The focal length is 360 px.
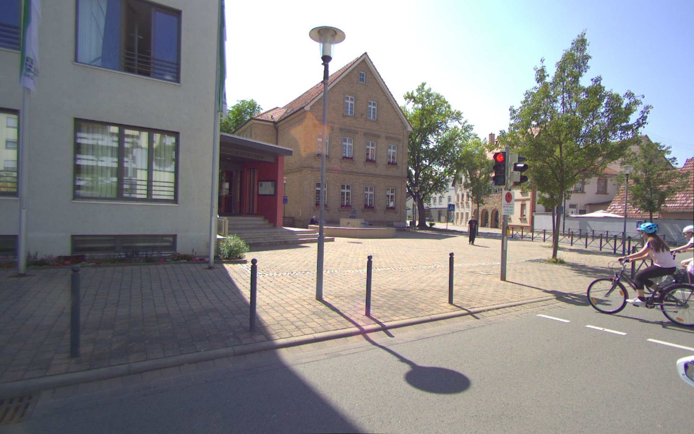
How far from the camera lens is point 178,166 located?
10.0m

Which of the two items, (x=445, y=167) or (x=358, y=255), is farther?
(x=445, y=167)

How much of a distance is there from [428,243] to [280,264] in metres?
10.2

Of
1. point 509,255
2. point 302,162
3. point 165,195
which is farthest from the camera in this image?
point 302,162

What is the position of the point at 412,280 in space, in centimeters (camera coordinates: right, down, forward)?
(146, 135, 825)

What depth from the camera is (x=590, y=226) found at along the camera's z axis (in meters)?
34.5

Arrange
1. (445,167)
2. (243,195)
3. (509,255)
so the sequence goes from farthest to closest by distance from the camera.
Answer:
(445,167)
(243,195)
(509,255)

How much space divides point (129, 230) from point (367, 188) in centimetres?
2543

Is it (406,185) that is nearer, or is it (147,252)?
(147,252)

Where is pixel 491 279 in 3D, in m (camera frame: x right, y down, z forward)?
(3.47, 1.40, 8.72)

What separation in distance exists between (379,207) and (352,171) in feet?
14.4

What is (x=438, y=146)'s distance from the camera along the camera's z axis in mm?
39019

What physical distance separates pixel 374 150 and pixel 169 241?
2544 cm

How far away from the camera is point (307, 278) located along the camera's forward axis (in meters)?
7.90

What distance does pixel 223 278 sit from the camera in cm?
739

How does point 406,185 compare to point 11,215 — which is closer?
point 11,215

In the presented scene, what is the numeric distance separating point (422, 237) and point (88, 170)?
1664cm

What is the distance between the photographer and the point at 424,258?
12.0m

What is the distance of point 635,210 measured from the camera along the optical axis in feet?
114

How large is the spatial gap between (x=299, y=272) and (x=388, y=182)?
88.9 feet

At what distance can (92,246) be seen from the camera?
975 centimetres

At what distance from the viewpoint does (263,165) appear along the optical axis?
717 inches

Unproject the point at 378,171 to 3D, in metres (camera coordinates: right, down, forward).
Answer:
(2.77, -4.38, 34.00)
